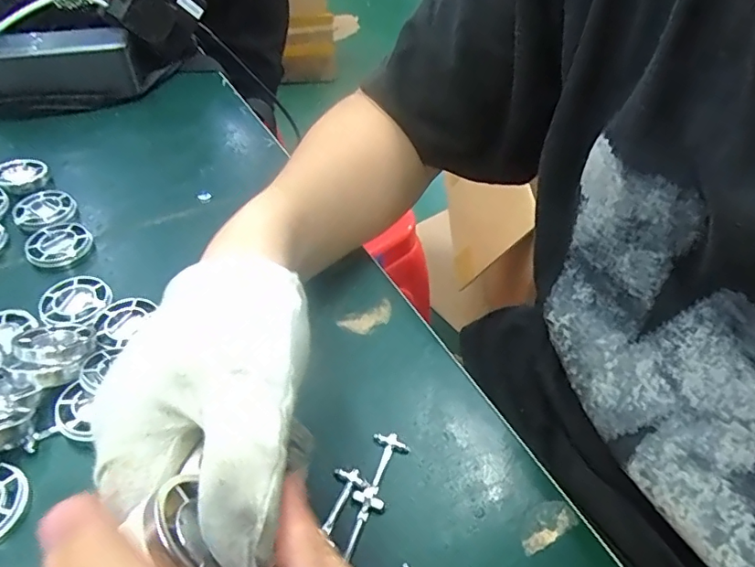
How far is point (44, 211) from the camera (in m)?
0.379
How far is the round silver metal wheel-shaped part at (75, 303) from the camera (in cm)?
31.9
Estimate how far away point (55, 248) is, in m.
0.355
